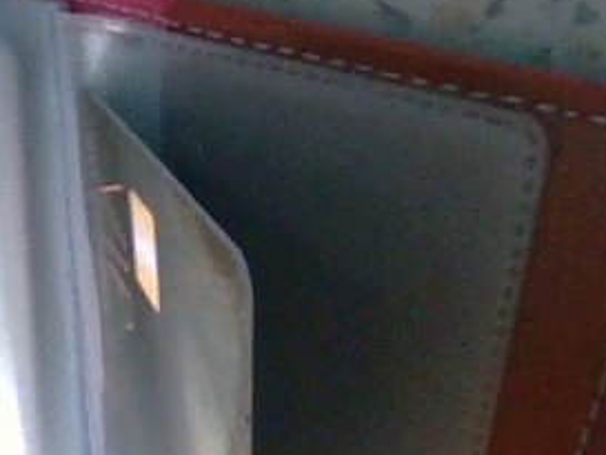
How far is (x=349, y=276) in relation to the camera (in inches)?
3.80

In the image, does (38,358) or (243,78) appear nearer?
(243,78)

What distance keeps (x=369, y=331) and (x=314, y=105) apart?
0.083 ft

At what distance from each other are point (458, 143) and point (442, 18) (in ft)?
0.04

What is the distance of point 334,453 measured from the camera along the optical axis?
0.10 meters

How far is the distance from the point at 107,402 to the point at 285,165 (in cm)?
5.0

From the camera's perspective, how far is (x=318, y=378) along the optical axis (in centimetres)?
10.3

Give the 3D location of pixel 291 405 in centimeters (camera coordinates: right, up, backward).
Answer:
(-0.1, -2.2, -10.7)

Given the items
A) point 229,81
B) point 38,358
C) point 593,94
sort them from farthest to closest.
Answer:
1. point 38,358
2. point 229,81
3. point 593,94

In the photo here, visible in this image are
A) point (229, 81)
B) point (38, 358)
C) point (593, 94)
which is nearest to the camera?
point (593, 94)

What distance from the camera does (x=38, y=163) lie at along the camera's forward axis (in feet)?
0.37

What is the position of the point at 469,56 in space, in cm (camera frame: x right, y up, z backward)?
(1.5, 1.6, -8.5)

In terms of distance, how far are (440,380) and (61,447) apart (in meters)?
0.07

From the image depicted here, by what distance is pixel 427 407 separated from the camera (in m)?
0.10

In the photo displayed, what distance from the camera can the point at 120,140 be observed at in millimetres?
104

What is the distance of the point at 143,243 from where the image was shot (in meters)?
0.11

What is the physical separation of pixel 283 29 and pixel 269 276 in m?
0.03

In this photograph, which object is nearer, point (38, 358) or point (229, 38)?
point (229, 38)

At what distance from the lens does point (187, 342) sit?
105 millimetres

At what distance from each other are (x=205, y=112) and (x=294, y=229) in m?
0.02

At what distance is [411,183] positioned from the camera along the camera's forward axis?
3.52 inches

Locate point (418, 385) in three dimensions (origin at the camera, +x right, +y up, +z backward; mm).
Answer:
(13, -17, -96)

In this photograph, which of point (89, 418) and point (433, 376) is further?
point (89, 418)
